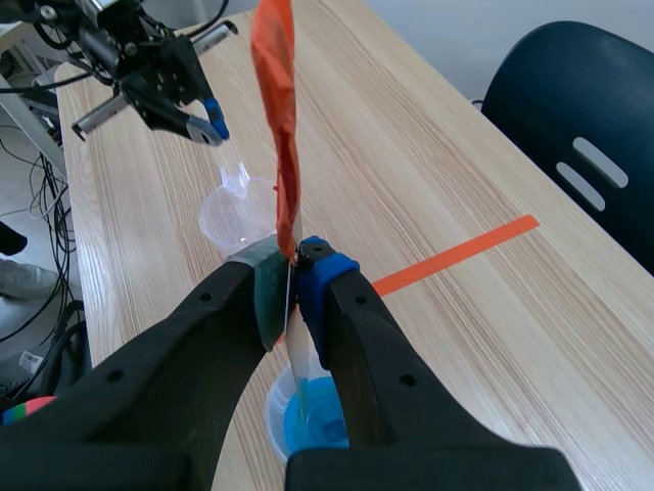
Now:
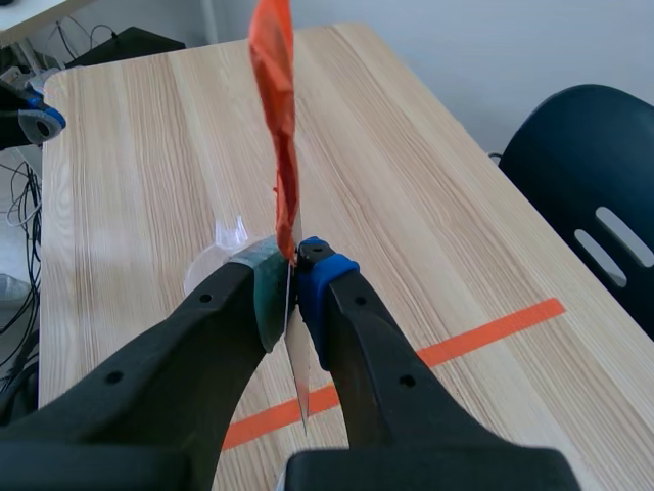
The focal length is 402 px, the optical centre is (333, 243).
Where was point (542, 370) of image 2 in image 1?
[518, 275]
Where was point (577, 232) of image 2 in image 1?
[559, 165]
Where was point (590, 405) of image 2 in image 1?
[561, 299]
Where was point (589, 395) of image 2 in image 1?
[560, 291]
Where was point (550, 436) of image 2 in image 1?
[527, 328]
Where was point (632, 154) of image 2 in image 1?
[599, 83]
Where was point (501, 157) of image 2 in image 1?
[482, 102]
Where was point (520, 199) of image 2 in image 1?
[497, 134]
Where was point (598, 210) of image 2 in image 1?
[575, 141]
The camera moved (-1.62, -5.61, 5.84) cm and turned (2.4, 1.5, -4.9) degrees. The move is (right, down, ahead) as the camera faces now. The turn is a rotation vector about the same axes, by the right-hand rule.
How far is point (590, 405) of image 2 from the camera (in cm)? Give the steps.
Same point in image 1: (561, 299)
Lens distortion: small
Corrected for the turn = (561, 299) rotated by (-2.4, -1.5, 4.9) degrees = (543, 334)
Parallax in y = 334 - 405 = -71 px
Pixels from centre = 334 - 243 = 91 px
Depth = (focal length * move down - pixels from centre * move ahead) / parallax = (402 * (-5.61) - 91 * 5.84) / (-71) = (-2255.22 - 531.44) / (-71) = -2786.66 / (-71) = 39.2 cm
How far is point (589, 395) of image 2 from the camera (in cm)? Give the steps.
Same point in image 1: (560, 291)
Lens distortion: small
Corrected for the turn = (560, 291) rotated by (-2.4, -1.5, 4.9) degrees = (542, 326)
Parallax in y = 326 - 395 = -69 px
Pixels from centre = 326 - 243 = 83 px
Depth = (focal length * move down - pixels from centre * move ahead) / parallax = (402 * (-5.61) - 83 * 5.84) / (-69) = (-2255.22 - 484.72) / (-69) = -2739.94 / (-69) = 39.7 cm
